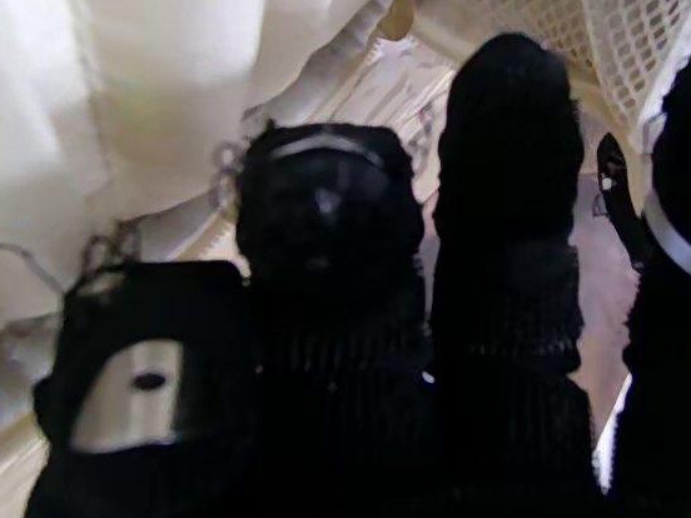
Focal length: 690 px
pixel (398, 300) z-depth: 8 cm.
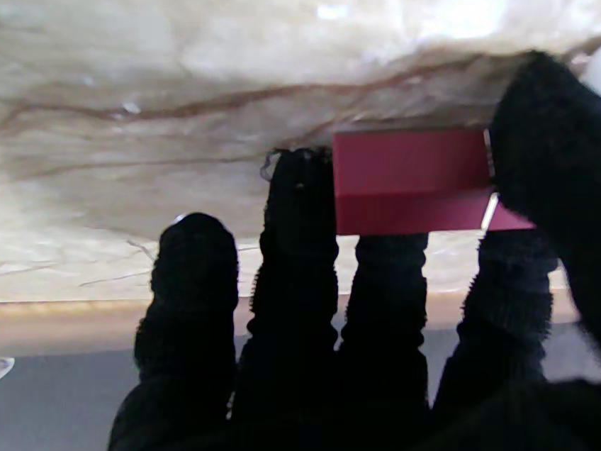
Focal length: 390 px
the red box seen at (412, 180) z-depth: 8 cm.
